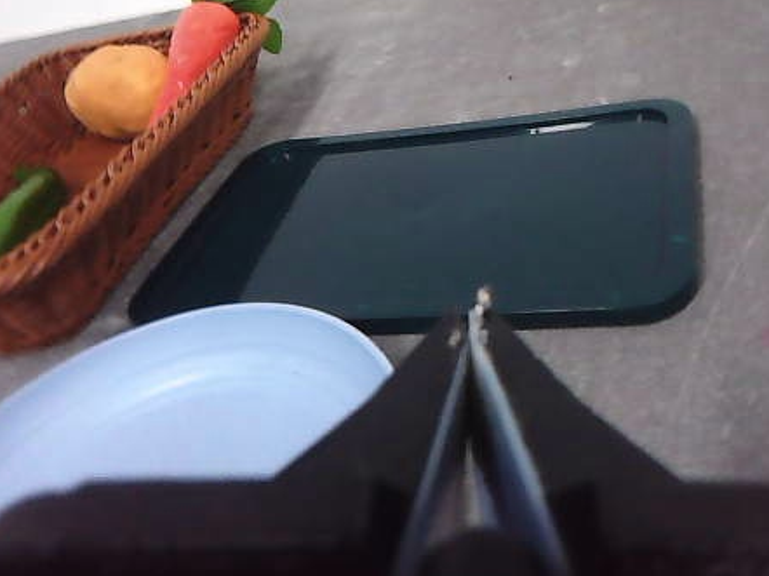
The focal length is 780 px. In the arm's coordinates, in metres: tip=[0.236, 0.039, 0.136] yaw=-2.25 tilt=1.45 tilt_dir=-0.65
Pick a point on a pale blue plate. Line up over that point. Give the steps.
Pale blue plate: pixel (162, 408)
Spot straight below the gripper: below the picture
Offset right in the picture ≈ -0.157 m
Offset up in the picture ≈ 0.145 m
Picture right, in the arm's axes = (cos(yaw), sin(yaw)) = (cos(-2.25), sin(-2.25)) = (-0.628, -0.778)
Picture up, in the arm's axes = (-sin(yaw), cos(yaw)) = (0.778, -0.628)
Move = offset right × picture right + offset up × picture up = -0.157 × (-0.628, -0.778) + 0.145 × (0.778, -0.628) = (0.211, 0.031) m
New position = tip + move = (0.236, 0.039) + (0.211, 0.031) = (0.447, 0.070) m
Length of the move = √(0.211² + 0.031²) = 0.213 m
Already lined up (within 0.02 m)? 0.213 ≥ 0.02, so no
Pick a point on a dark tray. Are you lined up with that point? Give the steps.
Dark tray: pixel (474, 218)
Spot straight below the gripper: below the picture
Offset right in the picture ≈ -0.024 m
Offset up in the picture ≈ 0.230 m
Picture right, in the arm's axes = (cos(yaw), sin(yaw)) = (cos(-2.25), sin(-2.25)) = (-0.628, -0.778)
Picture up, in the arm's axes = (-sin(yaw), cos(yaw)) = (0.778, -0.628)
Move = offset right × picture right + offset up × picture up = -0.024 × (-0.628, -0.778) + 0.230 × (0.778, -0.628) = (0.194, -0.126) m
New position = tip + move = (0.236, 0.039) + (0.194, -0.126) = (0.430, -0.087) m
Length of the move = √(0.194² + (-0.126)²) = 0.231 m
Lined up (within 0.02 m)? 0.231 ≥ 0.02, so no
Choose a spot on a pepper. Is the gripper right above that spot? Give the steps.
Pepper: pixel (4, 221)
Spot straight below the gripper: below the picture
Offset right in the picture ≈ -0.261 m
Offset up in the picture ≈ 0.250 m
Picture right, in the arm's axes = (cos(yaw), sin(yaw)) = (cos(-2.25), sin(-2.25)) = (-0.628, -0.778)
Picture up, in the arm's axes = (-sin(yaw), cos(yaw)) = (0.778, -0.628)
Move = offset right × picture right + offset up × picture up = -0.261 × (-0.628, -0.778) + 0.250 × (0.778, -0.628) = (0.358, 0.046) m
New position = tip + move = (0.236, 0.039) + (0.358, 0.046) = (0.594, 0.085) m
Length of the move = √(0.358² + 0.046²) = 0.361 m
Lined up (within 0.02 m)? 0.361 ≥ 0.02, so no
